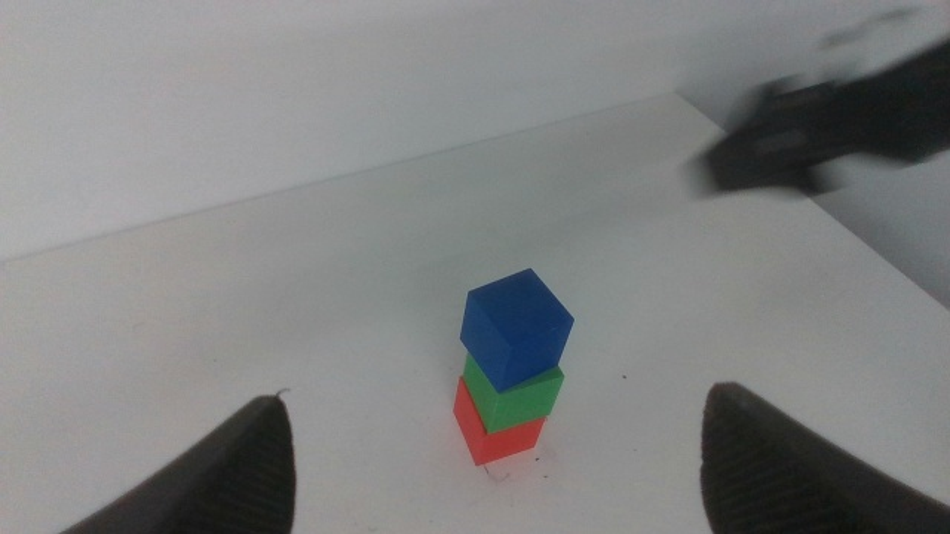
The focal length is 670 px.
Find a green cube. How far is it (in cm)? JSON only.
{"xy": [520, 405], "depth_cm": 46.3}
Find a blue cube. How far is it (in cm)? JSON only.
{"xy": [515, 324], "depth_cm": 43.2}
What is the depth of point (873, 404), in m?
0.607
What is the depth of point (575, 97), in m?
0.862
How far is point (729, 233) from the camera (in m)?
0.748
